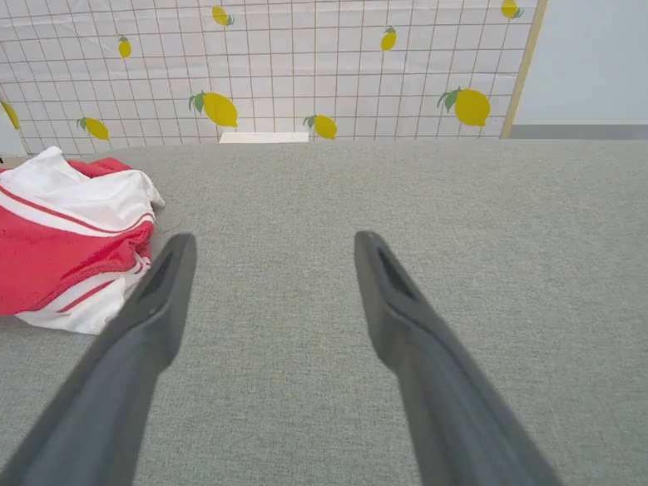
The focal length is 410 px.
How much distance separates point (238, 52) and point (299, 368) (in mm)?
804

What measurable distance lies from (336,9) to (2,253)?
78.5 centimetres

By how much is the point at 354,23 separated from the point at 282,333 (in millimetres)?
772

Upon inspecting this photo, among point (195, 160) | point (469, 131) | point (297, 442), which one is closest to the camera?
point (297, 442)

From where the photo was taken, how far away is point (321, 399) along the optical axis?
23.3 centimetres

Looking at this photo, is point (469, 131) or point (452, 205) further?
point (469, 131)

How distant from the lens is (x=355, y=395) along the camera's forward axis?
23.6cm

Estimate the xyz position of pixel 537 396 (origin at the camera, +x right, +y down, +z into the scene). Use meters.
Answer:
(0.114, 0.083, 0.241)

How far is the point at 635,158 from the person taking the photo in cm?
45.9

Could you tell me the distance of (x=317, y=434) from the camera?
0.22 metres

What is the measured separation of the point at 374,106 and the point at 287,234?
0.71 meters

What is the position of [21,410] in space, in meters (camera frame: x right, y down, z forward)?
(-0.178, 0.101, 0.218)

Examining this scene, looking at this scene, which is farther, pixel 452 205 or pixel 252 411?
pixel 452 205

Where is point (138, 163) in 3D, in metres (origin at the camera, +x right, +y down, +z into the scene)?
(-0.214, -0.093, 0.440)

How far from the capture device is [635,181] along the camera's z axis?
41.6 centimetres

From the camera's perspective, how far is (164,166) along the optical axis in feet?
1.41

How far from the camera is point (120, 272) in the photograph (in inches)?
10.20

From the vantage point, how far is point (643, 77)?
1.12 m

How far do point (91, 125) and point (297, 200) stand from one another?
852mm

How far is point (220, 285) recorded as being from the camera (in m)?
0.29

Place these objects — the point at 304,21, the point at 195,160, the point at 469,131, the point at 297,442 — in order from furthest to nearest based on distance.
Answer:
the point at 469,131, the point at 304,21, the point at 195,160, the point at 297,442

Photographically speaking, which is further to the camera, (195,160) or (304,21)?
(304,21)

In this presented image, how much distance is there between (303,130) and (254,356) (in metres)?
0.81
